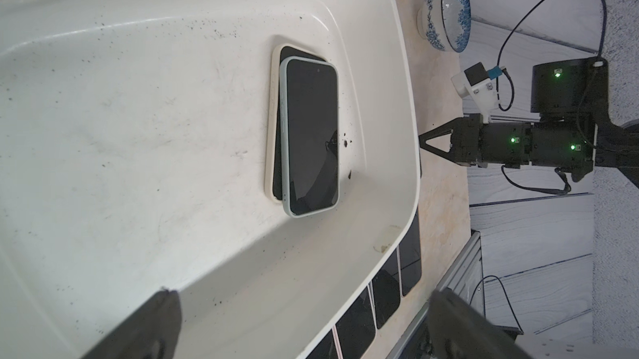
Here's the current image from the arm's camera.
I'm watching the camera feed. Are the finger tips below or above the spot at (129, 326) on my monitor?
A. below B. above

B. above

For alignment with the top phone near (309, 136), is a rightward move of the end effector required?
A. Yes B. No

A. Yes

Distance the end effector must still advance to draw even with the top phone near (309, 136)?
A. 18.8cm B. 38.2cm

A. 18.8cm

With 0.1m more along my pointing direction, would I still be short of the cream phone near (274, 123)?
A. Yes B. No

A. Yes

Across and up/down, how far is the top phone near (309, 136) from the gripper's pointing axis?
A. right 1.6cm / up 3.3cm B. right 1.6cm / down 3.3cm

B. right 1.6cm / down 3.3cm

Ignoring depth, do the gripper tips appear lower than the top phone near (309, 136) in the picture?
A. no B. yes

B. yes

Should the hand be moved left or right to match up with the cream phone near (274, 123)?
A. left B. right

A. left

